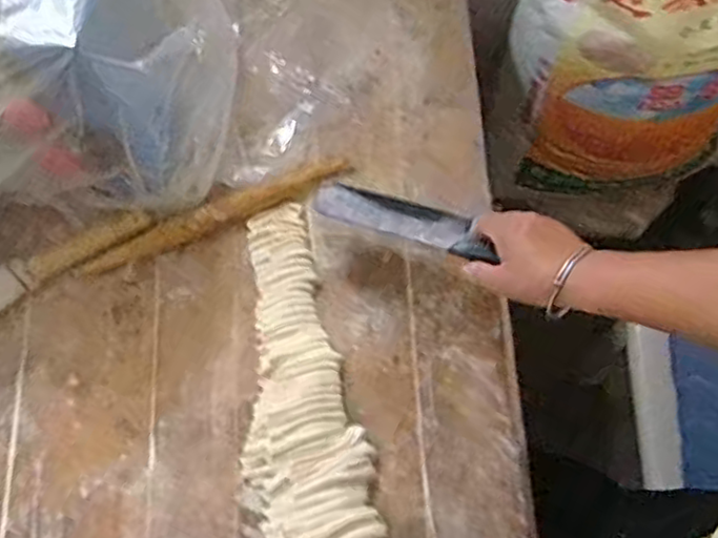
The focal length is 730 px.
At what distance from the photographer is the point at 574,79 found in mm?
941

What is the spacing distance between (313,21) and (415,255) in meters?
0.336

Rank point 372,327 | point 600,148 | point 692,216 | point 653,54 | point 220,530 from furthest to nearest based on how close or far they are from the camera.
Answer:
point 692,216, point 600,148, point 653,54, point 372,327, point 220,530

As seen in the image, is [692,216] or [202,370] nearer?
[202,370]

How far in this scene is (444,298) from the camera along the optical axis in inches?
29.24

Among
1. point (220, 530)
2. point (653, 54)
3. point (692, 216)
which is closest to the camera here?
point (220, 530)

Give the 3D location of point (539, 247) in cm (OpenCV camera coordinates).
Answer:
(14.7, -1.8, 59.0)

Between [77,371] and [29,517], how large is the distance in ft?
0.453

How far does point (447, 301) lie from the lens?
74.2cm

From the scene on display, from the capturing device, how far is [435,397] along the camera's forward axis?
27.87 inches

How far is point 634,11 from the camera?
2.667 ft

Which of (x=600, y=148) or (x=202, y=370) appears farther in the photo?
(x=600, y=148)

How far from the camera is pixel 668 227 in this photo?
1335 mm

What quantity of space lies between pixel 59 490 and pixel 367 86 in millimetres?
536

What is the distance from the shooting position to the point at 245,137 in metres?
0.802

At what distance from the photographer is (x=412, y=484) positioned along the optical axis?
2.221 feet

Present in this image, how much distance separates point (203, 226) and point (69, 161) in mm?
159

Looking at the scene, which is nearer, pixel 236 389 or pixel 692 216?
pixel 236 389

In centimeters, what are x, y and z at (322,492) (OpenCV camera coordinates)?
(-3.3, 20.0, 65.0)

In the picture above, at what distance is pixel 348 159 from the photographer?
80.8 cm

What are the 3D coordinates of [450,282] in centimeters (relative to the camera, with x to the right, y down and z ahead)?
(9.4, 1.3, 74.6)

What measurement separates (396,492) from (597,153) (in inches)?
23.62

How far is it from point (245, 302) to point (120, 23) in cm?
28.6
